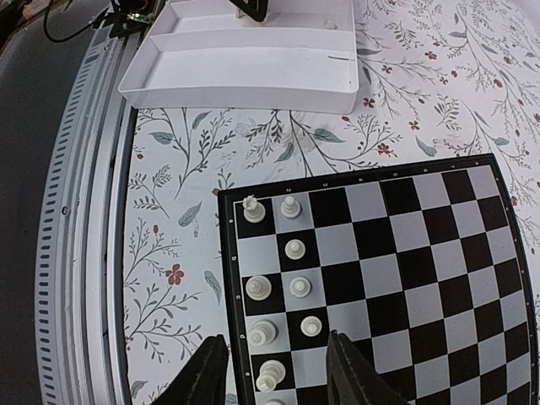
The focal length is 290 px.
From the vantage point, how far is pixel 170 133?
11.63 inches

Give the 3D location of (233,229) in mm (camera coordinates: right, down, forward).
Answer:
(-32, 24, 236)

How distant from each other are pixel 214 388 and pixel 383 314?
164 mm

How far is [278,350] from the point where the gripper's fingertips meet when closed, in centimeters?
12.4

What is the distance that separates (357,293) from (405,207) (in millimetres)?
84

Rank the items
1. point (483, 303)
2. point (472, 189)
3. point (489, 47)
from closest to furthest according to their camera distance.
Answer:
point (483, 303) → point (472, 189) → point (489, 47)

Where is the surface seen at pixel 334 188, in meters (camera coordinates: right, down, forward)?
(0.053, -0.010, 0.240)

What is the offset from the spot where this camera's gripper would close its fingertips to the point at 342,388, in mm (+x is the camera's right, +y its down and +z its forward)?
(21, 6, -18)

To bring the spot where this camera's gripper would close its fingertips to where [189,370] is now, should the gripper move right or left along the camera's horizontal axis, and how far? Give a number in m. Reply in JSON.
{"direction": "left", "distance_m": 0.024}

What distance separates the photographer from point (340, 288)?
212 millimetres

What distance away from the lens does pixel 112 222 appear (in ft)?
0.876

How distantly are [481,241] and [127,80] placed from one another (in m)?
0.412

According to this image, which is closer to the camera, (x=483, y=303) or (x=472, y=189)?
(x=483, y=303)

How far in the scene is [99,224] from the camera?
26.8cm

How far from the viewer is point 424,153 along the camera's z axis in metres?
0.260

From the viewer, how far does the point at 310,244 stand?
0.741 ft

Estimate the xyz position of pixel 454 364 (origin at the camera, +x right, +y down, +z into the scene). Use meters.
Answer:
(0.151, 0.135, 0.178)

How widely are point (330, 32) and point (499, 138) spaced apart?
0.235 m

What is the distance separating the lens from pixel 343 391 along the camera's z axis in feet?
0.241

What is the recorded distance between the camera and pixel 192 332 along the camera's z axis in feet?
0.742

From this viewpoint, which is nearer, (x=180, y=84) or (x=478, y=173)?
(x=478, y=173)

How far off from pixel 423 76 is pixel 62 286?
48.1cm

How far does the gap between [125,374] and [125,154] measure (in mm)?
232

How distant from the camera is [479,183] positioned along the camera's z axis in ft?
0.744

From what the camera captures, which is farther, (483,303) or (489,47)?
(489,47)

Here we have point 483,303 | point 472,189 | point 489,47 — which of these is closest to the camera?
point 483,303

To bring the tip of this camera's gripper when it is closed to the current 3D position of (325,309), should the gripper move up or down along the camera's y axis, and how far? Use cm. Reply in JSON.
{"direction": "down", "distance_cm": 3.1}
